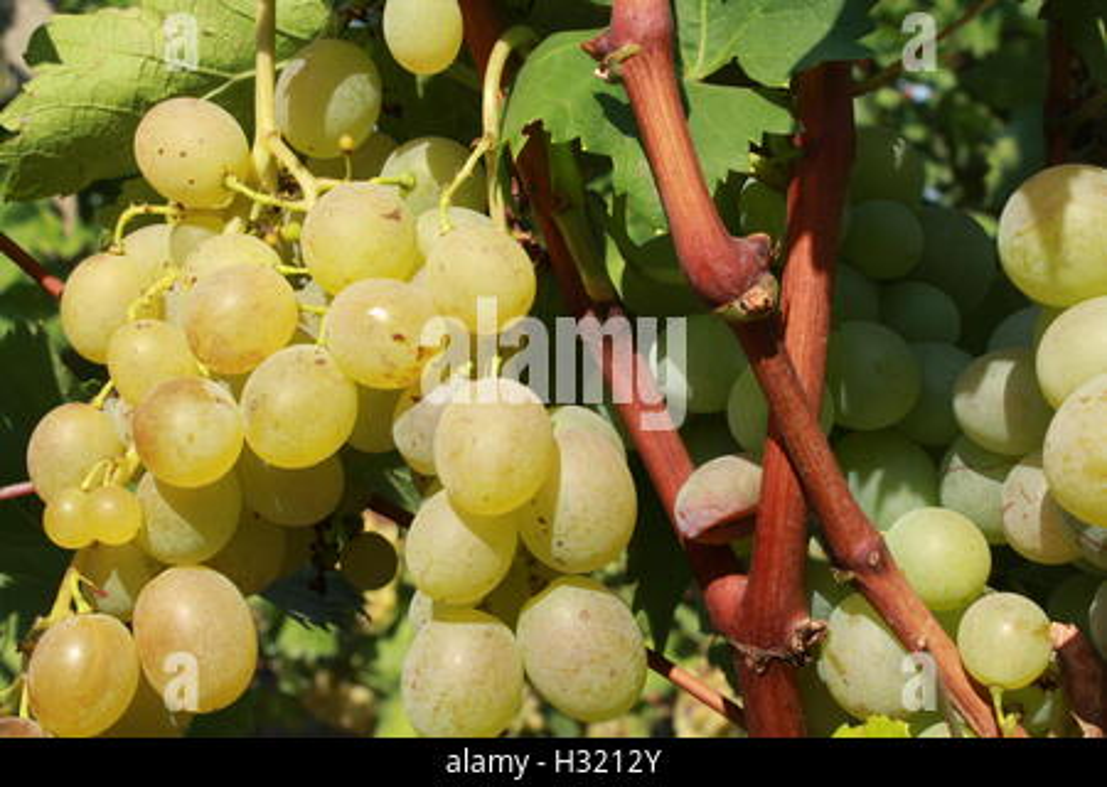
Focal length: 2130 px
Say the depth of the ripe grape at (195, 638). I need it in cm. 30 centimeters
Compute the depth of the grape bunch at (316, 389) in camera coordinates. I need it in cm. 31 centimeters
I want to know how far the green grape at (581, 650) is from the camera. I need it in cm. 30 centimeters
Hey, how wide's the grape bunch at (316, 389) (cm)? 10 centimeters
